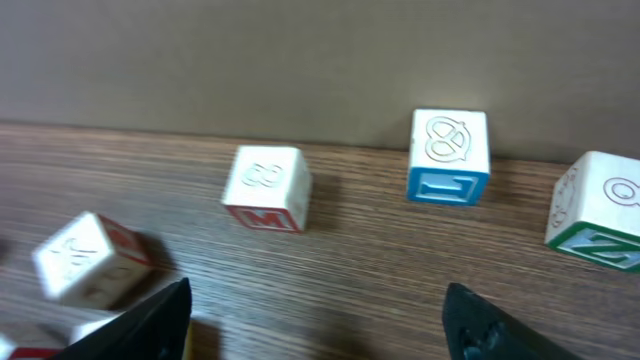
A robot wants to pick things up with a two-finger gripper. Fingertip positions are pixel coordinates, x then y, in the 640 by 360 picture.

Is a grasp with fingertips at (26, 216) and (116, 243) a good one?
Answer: No

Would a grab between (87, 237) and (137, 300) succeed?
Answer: Yes

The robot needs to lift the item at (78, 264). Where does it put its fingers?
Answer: [[53, 310], [163, 222]]

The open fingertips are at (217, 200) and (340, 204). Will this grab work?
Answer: Yes

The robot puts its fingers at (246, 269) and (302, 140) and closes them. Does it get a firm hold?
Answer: No

